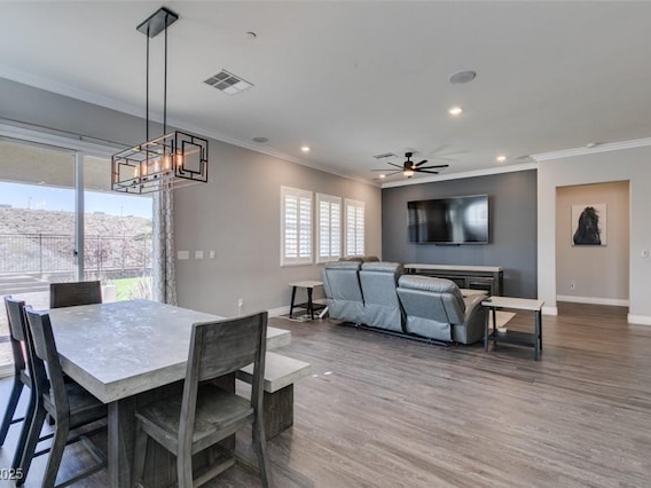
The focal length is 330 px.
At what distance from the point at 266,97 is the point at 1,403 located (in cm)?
390

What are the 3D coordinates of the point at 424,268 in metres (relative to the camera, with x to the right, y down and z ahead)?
(2.39, 0.59, 7.97)

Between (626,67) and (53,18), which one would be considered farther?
(626,67)

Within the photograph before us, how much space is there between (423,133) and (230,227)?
3.45m

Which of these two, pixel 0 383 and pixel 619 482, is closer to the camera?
pixel 619 482

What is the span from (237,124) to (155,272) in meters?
2.39

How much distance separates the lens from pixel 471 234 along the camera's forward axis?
7789 mm

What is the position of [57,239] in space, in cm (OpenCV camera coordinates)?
(-306, -5, 379)

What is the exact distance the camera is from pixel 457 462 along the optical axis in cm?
210

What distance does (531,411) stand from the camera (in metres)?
2.73

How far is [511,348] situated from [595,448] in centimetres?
220

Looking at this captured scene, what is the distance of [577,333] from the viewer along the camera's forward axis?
5.04 metres

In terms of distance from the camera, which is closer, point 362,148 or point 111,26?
point 111,26

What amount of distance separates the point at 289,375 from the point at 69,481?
1.29m

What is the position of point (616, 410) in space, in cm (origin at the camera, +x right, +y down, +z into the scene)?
(240, 138, 274)

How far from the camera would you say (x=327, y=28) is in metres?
2.66

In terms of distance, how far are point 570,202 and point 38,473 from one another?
9729 millimetres

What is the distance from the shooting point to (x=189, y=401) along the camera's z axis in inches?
58.5

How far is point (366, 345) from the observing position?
4535 millimetres

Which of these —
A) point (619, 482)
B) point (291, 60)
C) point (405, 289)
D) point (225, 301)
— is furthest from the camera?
point (225, 301)

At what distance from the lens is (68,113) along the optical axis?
378 cm

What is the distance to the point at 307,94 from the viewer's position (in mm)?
3857

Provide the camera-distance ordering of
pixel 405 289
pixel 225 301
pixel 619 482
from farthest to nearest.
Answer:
pixel 225 301 > pixel 405 289 > pixel 619 482
